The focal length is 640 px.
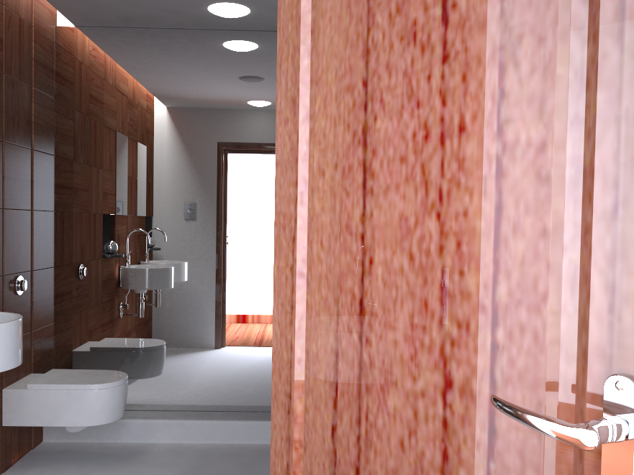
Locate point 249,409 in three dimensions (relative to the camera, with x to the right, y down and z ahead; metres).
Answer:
(-0.39, 1.00, 3.68)

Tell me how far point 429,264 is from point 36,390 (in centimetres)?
288

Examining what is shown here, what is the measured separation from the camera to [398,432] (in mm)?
687

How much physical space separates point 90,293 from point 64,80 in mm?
1215

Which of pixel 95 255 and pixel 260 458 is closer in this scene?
pixel 260 458

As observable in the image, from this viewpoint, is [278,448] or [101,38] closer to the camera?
[278,448]

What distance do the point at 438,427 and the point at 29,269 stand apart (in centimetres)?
314

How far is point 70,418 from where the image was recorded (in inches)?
119

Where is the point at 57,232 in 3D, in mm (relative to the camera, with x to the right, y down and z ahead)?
(-1476, -28, 3631)

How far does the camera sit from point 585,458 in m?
0.46

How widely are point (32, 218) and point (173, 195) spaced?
751 millimetres

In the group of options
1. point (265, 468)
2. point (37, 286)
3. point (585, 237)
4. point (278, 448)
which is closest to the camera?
point (585, 237)

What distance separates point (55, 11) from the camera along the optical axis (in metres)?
3.60

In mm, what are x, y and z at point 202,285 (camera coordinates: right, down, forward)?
(-658, 277, 3661)

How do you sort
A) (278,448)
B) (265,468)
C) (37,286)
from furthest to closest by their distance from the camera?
1. (37,286)
2. (265,468)
3. (278,448)

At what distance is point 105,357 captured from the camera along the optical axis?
3.65 meters

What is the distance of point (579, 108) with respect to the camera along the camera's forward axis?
0.48 meters

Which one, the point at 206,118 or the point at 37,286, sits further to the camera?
the point at 206,118

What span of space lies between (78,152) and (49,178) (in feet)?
0.72

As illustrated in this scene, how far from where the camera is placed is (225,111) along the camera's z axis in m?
3.65

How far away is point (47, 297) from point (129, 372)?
2.05 feet

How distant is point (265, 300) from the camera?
3.67 m

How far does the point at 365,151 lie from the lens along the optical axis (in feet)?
2.47
